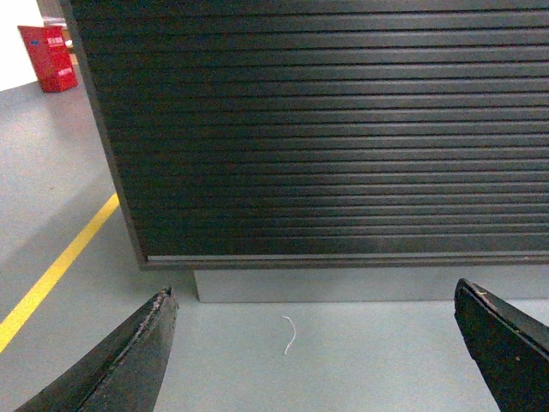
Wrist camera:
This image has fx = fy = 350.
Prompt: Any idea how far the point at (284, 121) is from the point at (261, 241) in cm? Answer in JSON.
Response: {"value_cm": 24.6}

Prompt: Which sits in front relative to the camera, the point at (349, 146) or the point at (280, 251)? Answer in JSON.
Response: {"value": "point at (349, 146)"}

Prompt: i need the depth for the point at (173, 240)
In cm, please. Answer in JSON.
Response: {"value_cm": 69.9}

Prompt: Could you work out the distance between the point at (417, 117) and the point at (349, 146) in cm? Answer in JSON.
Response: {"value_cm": 11.7}

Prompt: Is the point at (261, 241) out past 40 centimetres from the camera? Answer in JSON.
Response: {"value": true}

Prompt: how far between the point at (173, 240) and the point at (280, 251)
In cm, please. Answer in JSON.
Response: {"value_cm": 21.7}

